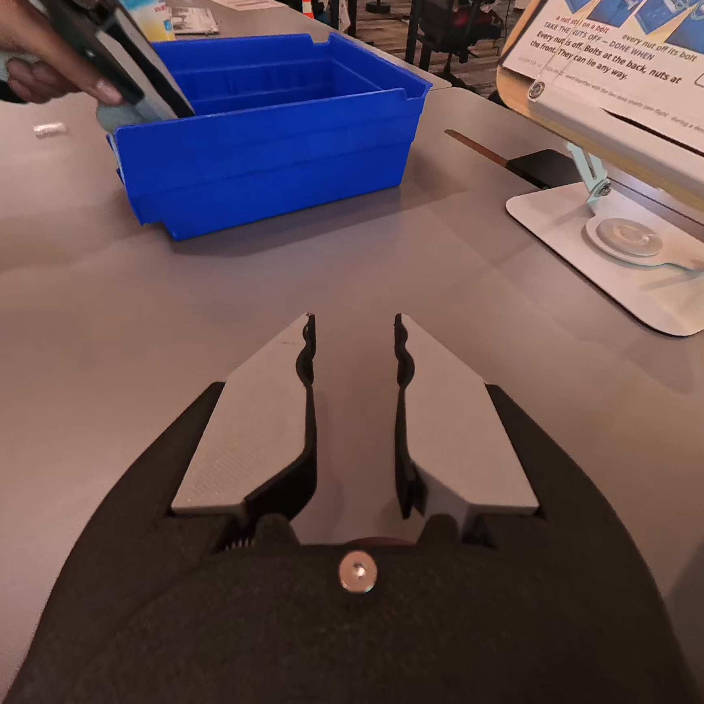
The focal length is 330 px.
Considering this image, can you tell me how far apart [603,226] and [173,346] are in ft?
1.429

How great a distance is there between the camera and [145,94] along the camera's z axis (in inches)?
10.38

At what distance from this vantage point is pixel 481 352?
10.01 inches

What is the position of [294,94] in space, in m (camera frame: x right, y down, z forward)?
(-0.077, -0.346, 0.434)

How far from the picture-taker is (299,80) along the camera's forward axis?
1.399 feet

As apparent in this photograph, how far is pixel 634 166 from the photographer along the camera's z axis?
0.227 meters

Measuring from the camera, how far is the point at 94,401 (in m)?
0.216

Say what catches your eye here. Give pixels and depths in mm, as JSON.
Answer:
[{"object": "grey table", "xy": [178, 316], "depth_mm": 261}, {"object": "instruction sheet", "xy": [640, 39], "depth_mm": 223}, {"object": "white stand", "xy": [624, 245], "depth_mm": 325}]

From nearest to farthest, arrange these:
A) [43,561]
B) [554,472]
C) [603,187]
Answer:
[554,472], [43,561], [603,187]

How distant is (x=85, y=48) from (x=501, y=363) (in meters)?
0.378

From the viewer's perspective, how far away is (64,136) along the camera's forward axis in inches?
16.92

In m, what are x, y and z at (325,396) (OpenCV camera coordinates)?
(-0.018, 0.031, 0.226)

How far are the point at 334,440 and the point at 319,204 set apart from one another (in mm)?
270

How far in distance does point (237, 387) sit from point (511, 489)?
0.072 meters

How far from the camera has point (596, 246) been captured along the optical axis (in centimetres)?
33.7

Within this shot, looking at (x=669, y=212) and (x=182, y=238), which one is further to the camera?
(x=669, y=212)

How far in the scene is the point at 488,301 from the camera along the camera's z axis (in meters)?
0.288

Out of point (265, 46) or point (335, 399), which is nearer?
point (335, 399)
